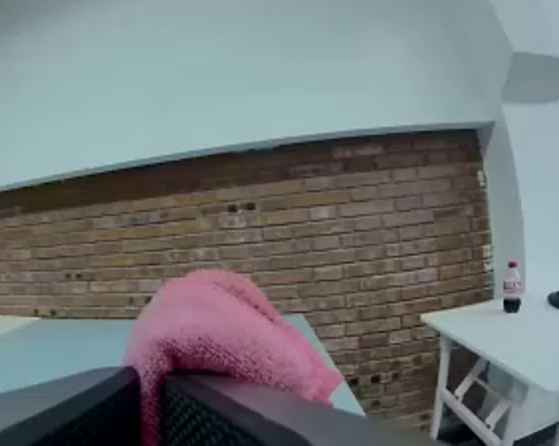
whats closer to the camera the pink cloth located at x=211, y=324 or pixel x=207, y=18 The pink cloth located at x=211, y=324 is closer to the camera.
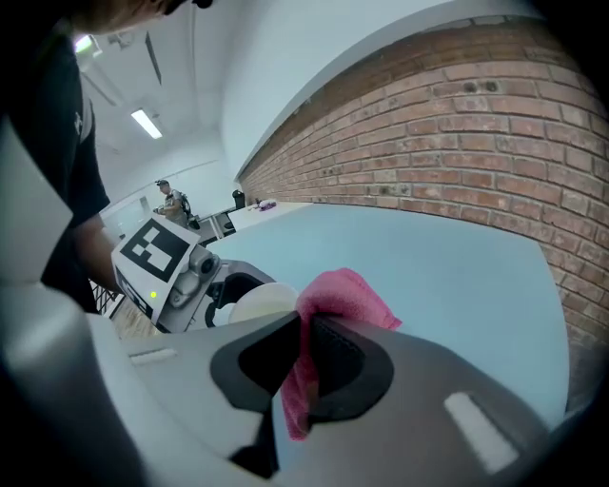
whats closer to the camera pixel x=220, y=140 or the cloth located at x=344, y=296 The cloth located at x=344, y=296 is closer to the camera.
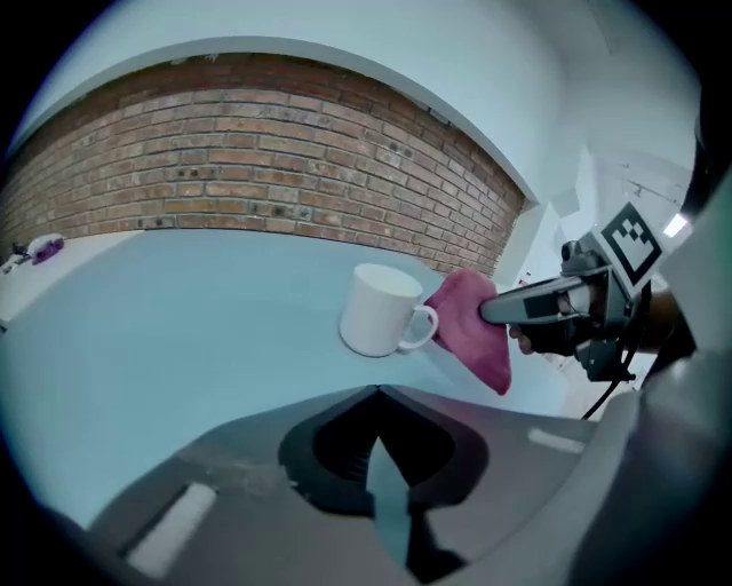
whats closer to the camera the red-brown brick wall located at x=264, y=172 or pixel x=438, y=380 Pixel x=438, y=380 is closer to the camera.
